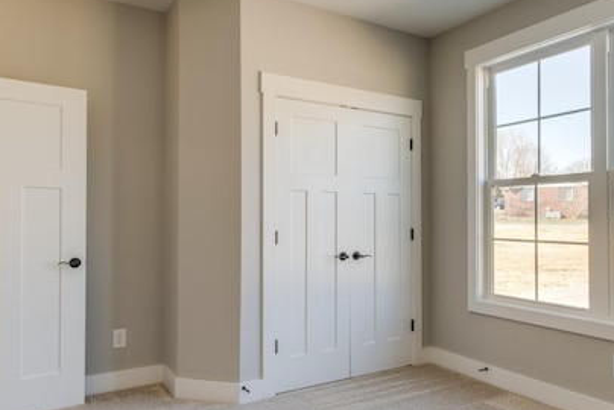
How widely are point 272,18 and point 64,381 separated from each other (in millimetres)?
2661

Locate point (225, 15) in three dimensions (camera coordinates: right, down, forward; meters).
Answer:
(-0.52, -1.23, 3.21)

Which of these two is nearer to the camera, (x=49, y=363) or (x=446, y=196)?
(x=49, y=363)

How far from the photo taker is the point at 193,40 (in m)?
3.26

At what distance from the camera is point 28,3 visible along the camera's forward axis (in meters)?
3.22

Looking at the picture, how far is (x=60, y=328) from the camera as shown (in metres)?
3.10

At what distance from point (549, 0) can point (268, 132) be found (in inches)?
78.4

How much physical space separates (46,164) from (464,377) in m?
3.15

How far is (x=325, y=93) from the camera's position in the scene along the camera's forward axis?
3.45m

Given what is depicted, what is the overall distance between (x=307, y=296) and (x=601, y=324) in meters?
1.84

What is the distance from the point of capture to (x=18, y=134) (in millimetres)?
3027

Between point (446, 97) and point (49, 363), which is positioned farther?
point (446, 97)

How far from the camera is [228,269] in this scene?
3.16 metres

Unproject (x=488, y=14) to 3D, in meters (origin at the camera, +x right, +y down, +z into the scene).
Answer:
(1.32, -1.38, 3.37)

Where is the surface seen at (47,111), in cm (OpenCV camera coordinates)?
(-157, -57, 311)

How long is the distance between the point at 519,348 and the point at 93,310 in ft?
9.36

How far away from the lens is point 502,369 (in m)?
3.21

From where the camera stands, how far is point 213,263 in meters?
3.18

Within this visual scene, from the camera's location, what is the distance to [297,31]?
11.1 feet

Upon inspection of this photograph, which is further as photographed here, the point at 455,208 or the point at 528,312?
the point at 455,208

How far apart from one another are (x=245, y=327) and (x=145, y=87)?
72.0 inches
